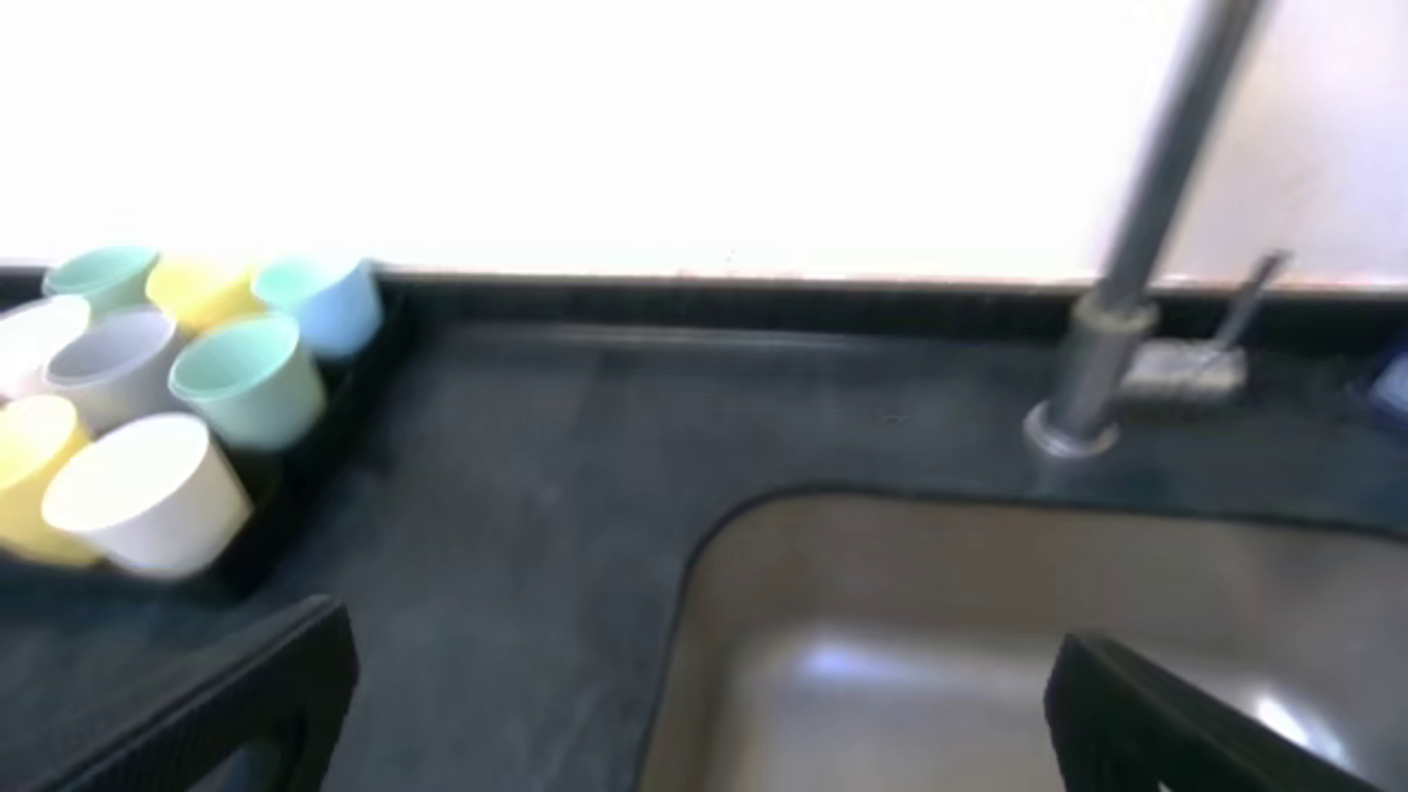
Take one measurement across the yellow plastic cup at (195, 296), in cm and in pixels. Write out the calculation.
Real size ≈ 8.7 cm
Edges: (145, 290), (263, 306)
Size in pixels = √((263 - 145)² + (306 - 290)²) = 119 px
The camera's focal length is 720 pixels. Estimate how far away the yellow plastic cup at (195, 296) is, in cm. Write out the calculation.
Depth = focal length × real size / size in pixels = 720 × 8.7 / 119 = 52.6 cm
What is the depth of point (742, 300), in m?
0.53
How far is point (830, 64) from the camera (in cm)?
42.0
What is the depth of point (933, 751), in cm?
41.5
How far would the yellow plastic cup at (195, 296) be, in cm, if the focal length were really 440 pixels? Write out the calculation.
Depth = focal length × real size / size in pixels = 440 × 8.7 / 119 = 32.2 cm
